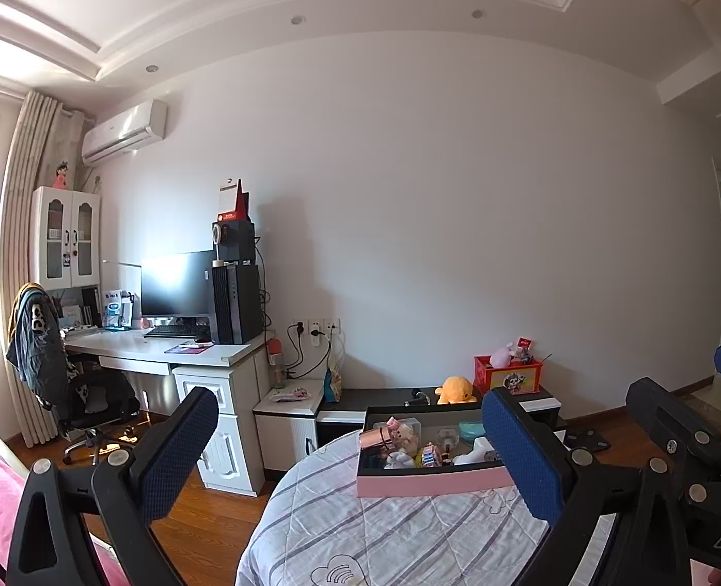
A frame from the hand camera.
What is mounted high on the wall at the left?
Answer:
A white air conditioner
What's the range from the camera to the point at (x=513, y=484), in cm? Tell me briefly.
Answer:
Approximately 42 centimeters.
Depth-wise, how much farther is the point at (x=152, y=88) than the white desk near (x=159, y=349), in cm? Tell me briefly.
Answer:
I'd say 39 centimeters.
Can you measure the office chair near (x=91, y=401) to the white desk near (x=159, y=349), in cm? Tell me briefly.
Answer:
approx 59 centimeters
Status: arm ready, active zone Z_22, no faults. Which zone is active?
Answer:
Z_22
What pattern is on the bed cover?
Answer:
It is pale with criss-crossing grey stripes and a heart-shaped outline near the bottom.
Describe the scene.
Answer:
A bedroom with a plain pale wall has a desk with a monitor and a black tower on the left, near a curtain and a wall-mounted air conditioner. In front is a bed with an open box of toys and small items on it, and a low cabinet stands behind it. Black gripper fingers with blue pads show at the lower left and right.
